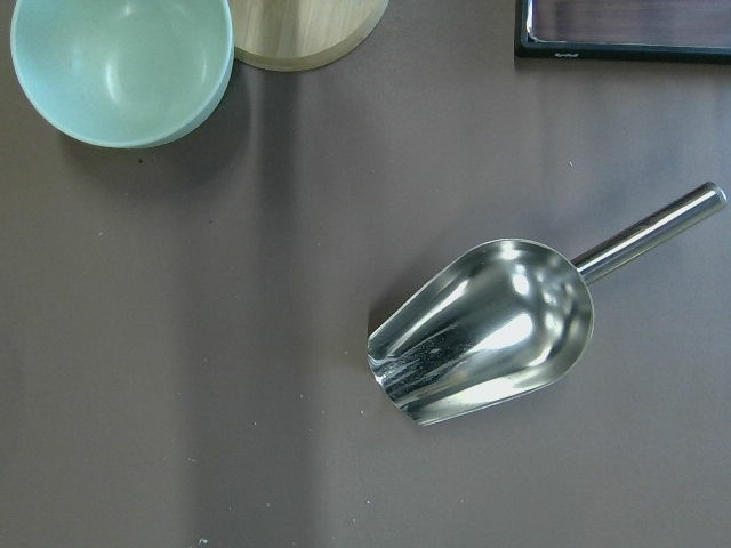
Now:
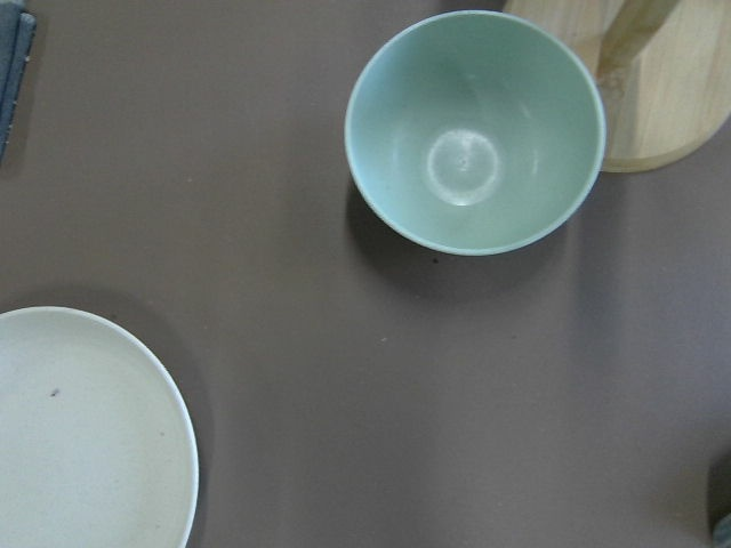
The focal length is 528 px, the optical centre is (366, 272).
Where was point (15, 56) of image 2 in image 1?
out of view
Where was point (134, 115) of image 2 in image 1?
out of view
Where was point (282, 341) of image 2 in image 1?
[14, 243]
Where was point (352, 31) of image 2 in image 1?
out of view
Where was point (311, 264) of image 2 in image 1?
[33, 172]
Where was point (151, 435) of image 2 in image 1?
out of view
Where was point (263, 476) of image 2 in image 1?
[10, 358]
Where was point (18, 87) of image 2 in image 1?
out of view
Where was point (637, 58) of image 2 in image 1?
out of view
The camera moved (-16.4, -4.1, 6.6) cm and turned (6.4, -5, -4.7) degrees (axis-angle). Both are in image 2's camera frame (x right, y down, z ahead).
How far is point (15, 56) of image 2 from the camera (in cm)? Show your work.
In image 1: out of view, so can't triangulate
Depth by eye ~ 36.7 cm
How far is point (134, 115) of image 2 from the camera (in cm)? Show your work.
In image 1: out of view, so can't triangulate
Depth by eye ~ 36.1 cm
